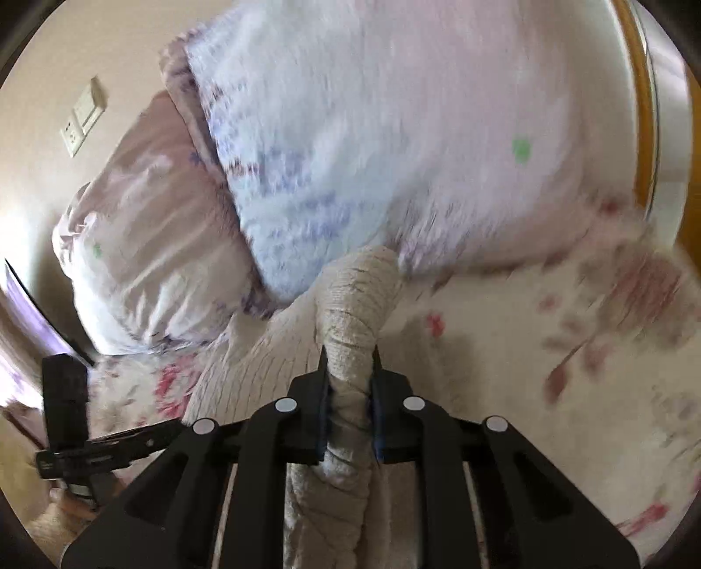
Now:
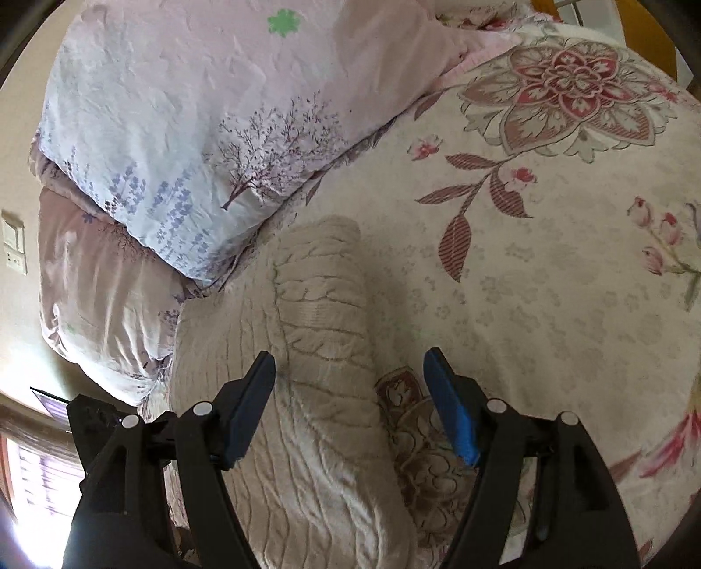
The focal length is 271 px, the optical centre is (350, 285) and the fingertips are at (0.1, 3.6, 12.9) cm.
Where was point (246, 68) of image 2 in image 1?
[479, 164]
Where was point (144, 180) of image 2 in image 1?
[311, 177]
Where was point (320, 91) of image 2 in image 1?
[511, 217]
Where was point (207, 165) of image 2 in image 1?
[388, 212]
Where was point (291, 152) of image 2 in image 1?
[456, 247]
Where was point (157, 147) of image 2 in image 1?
[354, 161]
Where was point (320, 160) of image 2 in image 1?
[464, 264]
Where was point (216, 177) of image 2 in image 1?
[384, 227]
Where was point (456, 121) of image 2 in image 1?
[572, 291]
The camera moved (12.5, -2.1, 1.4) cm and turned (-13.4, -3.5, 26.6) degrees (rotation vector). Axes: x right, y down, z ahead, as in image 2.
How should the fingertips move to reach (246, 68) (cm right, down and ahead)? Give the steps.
In image 1: (479, 164)
Lens distortion: too large to triangulate
Estimated depth: about 13.7 cm
Right of the camera: about -7.5 cm
Down from the camera: about -15.6 cm
From the fingertips = (right, down, depth) - fingertips = (-7.5, -15.6, 13.7) - (0.1, 3.6, 12.9) = (-7.6, -19.2, 0.8) cm
Between the fingers? no
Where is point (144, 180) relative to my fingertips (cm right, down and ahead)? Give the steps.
In image 1: (311, 177)
Lens distortion: too large to triangulate
Estimated depth: about 19.0 cm
Right of the camera: about -19.9 cm
Down from the camera: about -10.2 cm
From the fingertips = (right, down, depth) - fingertips = (-19.9, -10.2, 19.0) - (0.1, 3.6, 12.9) = (-20.0, -13.8, 6.1) cm
Between the fingers? no
